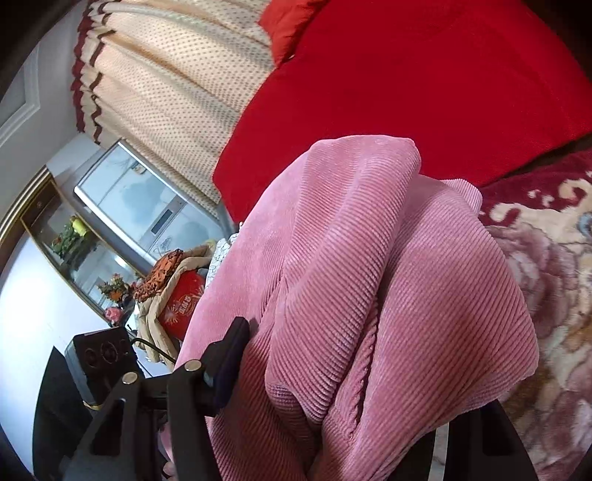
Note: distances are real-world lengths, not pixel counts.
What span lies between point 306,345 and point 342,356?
0.041 feet

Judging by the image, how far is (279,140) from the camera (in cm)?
56.1

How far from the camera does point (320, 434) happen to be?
0.069 meters

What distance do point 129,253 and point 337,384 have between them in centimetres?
157.8

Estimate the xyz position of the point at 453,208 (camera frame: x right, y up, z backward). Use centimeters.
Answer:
(6.3, 2.2, -7.6)

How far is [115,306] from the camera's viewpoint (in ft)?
3.880

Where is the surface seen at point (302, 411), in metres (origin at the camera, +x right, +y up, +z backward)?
(0.001, -0.056, -0.071)

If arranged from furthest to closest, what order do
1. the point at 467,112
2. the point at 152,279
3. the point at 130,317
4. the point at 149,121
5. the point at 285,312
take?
the point at 130,317, the point at 149,121, the point at 152,279, the point at 467,112, the point at 285,312

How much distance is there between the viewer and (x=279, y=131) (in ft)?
1.795

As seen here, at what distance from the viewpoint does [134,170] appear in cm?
110.4

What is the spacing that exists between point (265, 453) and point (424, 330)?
0.075 metres

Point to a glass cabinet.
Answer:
(93, 252)

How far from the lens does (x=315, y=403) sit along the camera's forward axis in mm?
67

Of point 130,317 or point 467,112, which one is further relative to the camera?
point 130,317

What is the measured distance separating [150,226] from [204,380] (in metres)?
1.410

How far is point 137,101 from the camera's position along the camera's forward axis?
2.619 feet

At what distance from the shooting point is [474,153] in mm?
238

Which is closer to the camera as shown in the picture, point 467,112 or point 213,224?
point 467,112
